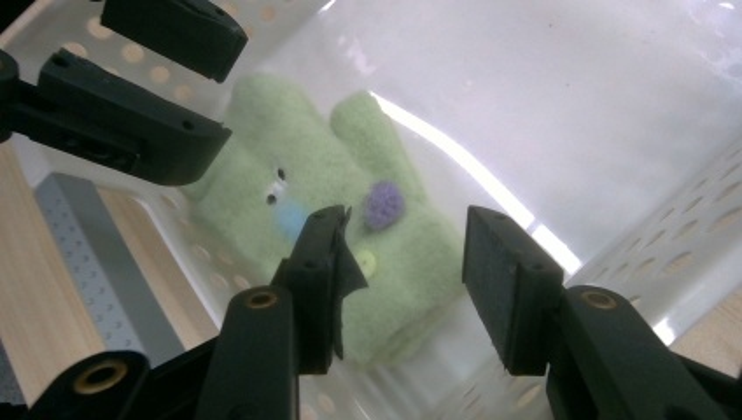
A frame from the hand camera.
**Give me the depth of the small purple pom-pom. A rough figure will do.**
~136 mm

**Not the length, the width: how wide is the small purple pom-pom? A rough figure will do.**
~13 mm

